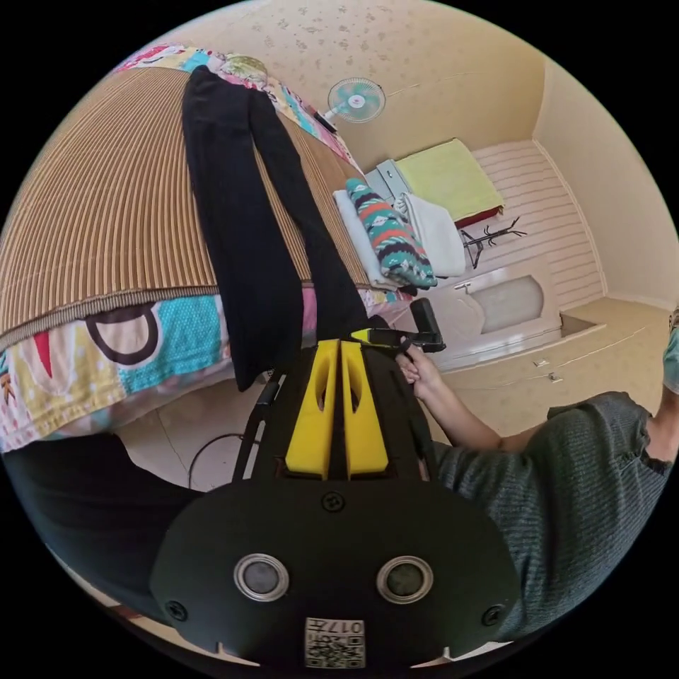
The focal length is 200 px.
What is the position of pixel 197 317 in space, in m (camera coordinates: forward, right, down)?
(0.194, -0.169, -0.033)

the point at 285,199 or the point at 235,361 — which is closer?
the point at 235,361

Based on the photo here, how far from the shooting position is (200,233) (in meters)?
0.20

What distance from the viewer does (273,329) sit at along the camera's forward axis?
0.977 feet

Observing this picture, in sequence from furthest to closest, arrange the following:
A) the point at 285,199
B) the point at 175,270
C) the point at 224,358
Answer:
the point at 285,199, the point at 224,358, the point at 175,270

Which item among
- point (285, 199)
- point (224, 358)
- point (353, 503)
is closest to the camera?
point (353, 503)

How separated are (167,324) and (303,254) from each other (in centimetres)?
28.8

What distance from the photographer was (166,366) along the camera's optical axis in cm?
17.3

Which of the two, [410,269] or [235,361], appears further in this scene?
[410,269]

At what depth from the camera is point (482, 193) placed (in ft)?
4.78

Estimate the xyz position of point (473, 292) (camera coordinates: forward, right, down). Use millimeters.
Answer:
(2120, 1612, -674)

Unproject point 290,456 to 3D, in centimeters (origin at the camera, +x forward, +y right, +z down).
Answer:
(6.2, -1.9, 3.8)

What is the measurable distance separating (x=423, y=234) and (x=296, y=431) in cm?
89.8

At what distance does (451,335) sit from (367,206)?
7.546ft

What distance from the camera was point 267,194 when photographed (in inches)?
12.93

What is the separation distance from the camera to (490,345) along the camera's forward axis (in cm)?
217.0

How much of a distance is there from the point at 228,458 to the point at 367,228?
3.715 ft

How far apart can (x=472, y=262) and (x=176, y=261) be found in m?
2.67

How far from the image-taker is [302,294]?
336mm

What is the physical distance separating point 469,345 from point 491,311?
1.709 feet

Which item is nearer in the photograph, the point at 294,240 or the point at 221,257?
the point at 221,257

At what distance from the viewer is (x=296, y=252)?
362 mm

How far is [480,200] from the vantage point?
1502 mm
